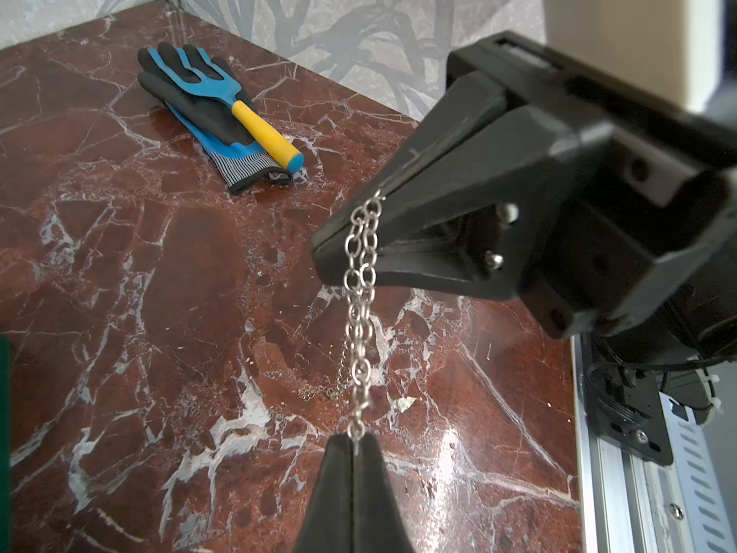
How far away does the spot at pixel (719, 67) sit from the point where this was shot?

Estimated at 7.9 cm.

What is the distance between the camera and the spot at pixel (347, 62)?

Its depth is about 53.6 cm.

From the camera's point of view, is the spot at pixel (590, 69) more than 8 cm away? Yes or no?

Yes.

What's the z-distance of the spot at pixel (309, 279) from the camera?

That's 28.8 cm.

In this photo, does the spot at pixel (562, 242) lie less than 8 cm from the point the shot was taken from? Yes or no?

No.

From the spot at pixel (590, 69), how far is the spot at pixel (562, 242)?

Roughly 5.0 cm.

